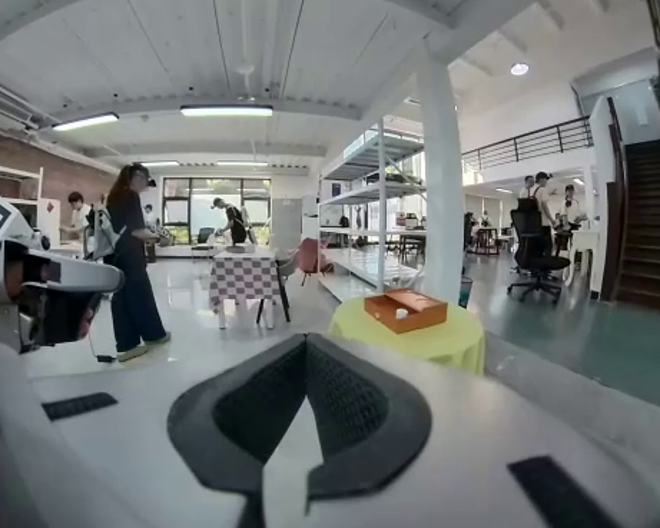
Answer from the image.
Q1. I'm checking: point (x=161, y=179) further than 2 metres from the camera? Answer yes or no.
A1. Yes

Q2. Next: the box @ (x=407, y=312) or point (x=278, y=325), which is closer to the camera?
A2. box @ (x=407, y=312)

Q3. What's the range from the camera to point (x=314, y=83), in metres? Number only.
A3. 2.11

Q4. How much distance lies between the box @ (x=407, y=312) and the table @ (x=418, y=338), point to point, in metres? Number only.
A4. 0.10

Q5. Camera-to-point (x=191, y=355) range, in metres? Number only.
A5. 1.60

Q6. Please tell me the depth of the table @ (x=418, y=338) as seen from the camera. [metres] Number only.
A6. 0.72

Q7. From this vantage point, how far off is point (x=158, y=67), in metres? Number only.
A7. 1.30

Q8. Distance of point (x=235, y=102) relative to point (x=278, y=325), in metres? Number only.
A8. 2.91

